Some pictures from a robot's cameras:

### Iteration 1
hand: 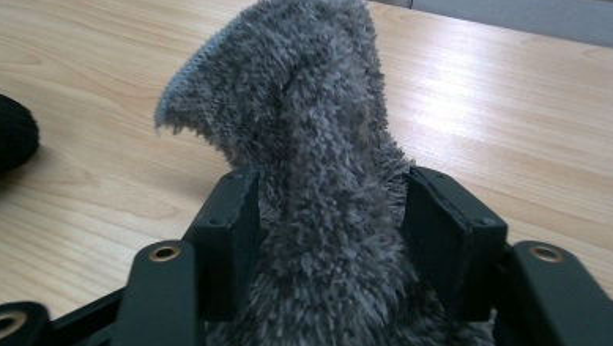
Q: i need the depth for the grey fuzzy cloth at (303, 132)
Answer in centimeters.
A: 9.2 cm

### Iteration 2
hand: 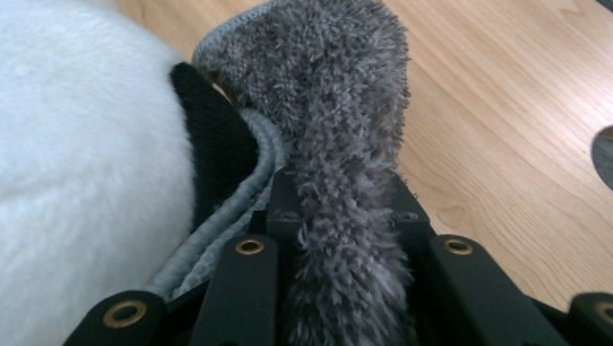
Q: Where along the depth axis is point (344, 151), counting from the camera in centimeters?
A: 8.6 cm
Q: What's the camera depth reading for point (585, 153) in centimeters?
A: 19.3 cm
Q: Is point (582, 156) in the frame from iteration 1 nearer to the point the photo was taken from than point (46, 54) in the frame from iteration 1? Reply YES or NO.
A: YES
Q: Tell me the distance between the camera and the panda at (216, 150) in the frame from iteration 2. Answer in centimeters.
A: 12.0 cm
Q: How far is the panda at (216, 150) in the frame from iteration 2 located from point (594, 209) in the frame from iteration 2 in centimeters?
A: 19.7 cm
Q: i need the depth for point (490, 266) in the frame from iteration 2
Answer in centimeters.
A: 6.6 cm
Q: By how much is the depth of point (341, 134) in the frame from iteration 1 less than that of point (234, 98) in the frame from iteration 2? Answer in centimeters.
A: 4.5 cm
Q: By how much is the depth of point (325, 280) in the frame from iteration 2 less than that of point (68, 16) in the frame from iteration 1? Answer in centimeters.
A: 19.3 cm
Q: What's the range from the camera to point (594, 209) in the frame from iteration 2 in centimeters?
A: 18.1 cm
